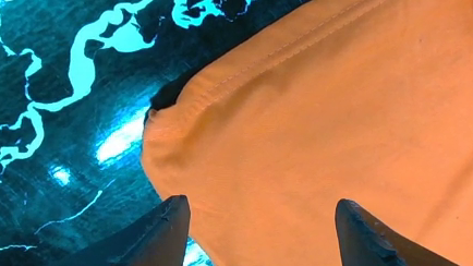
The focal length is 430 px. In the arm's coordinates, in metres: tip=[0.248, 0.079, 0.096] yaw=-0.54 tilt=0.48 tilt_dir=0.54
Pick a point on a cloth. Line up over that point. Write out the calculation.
Cloth: pixel (436, 93)
Going straight down, the gripper lands at: (226, 124)
Gap right in the picture ≈ 0.123 m
Gap up in the picture ≈ 0.009 m
Picture right, in the arm's axes = (cos(yaw), sin(yaw)) = (cos(-0.54), sin(-0.54)) = (0.858, -0.514)
Picture up, in the arm's axes = (-sin(yaw), cos(yaw)) = (0.514, 0.858)
Move = gap right × picture right + gap up × picture up = 0.123 × (0.858, -0.514) + 0.009 × (0.514, 0.858) = (0.110, -0.056) m
Target = tip + move = (0.248, 0.079) + (0.110, -0.056) = (0.358, 0.023) m
Distance to move = √(0.110² + (-0.056)²) = 0.123 m
Lined up already (within 0.02 m)? 0.123 ≥ 0.02, so no
